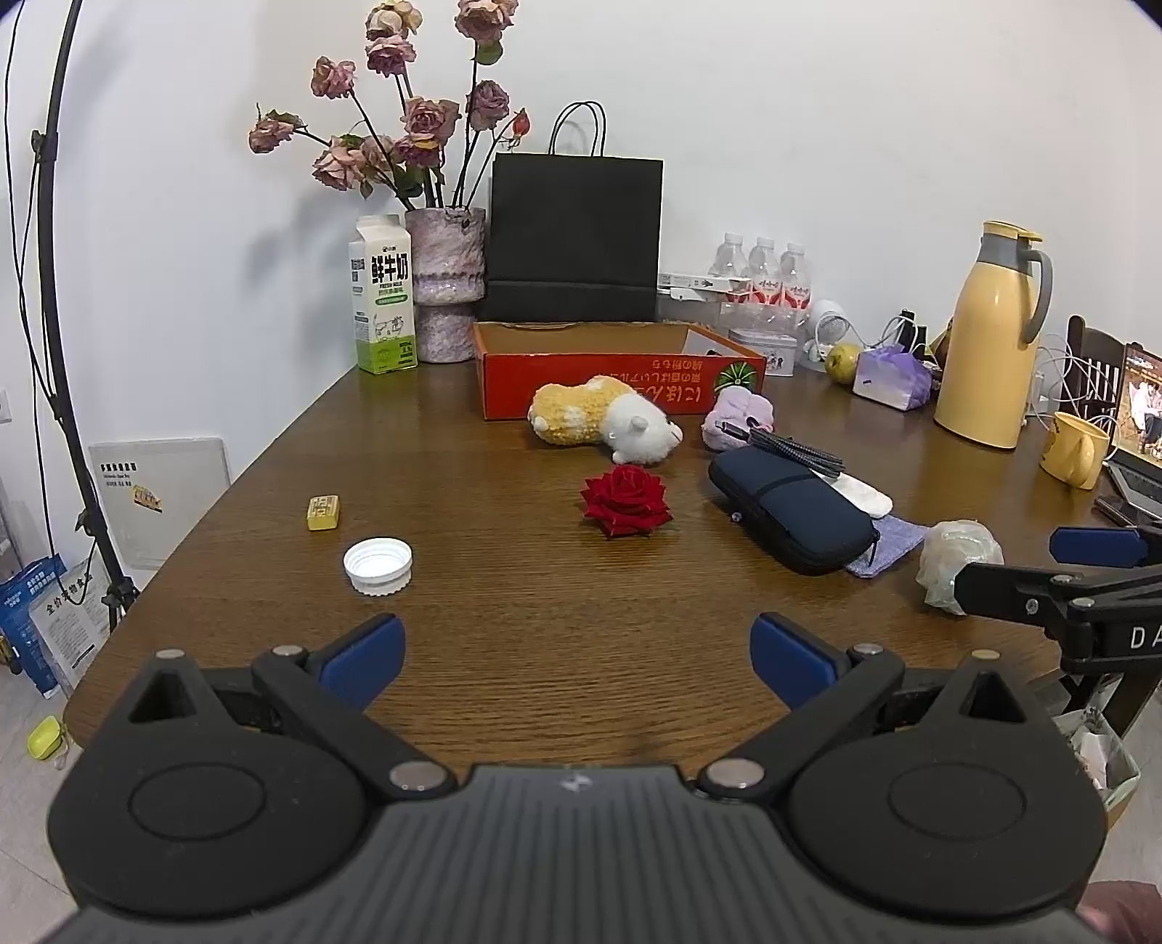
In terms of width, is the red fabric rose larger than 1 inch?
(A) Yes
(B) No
A
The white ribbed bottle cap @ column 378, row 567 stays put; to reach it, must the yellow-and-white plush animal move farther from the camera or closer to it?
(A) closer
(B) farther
A
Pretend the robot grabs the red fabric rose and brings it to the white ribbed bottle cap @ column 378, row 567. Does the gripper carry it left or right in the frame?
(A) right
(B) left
B
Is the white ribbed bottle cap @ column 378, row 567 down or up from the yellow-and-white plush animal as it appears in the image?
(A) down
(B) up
A
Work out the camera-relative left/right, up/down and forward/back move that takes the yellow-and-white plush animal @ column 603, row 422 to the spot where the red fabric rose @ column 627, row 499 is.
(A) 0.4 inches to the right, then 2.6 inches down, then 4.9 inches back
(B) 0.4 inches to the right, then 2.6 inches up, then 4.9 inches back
A
